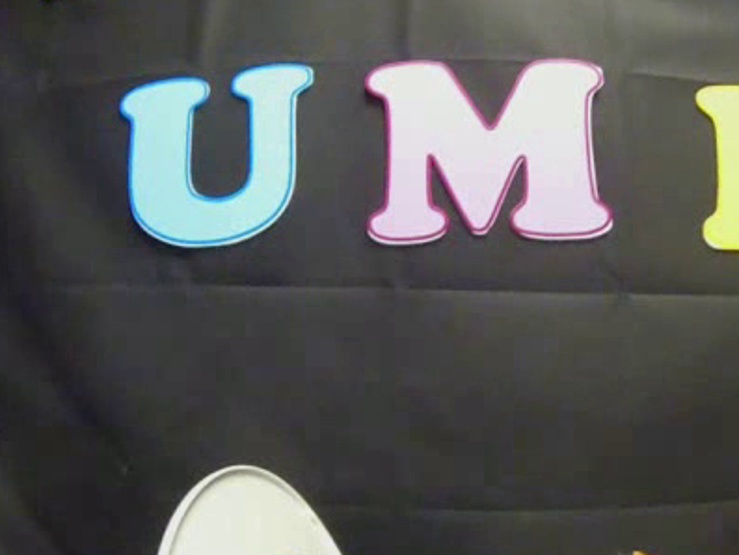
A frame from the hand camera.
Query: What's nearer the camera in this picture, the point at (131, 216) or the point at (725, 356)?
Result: the point at (725, 356)
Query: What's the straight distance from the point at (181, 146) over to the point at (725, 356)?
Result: ~97.2 cm
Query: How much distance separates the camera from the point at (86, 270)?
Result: ~97.4 cm
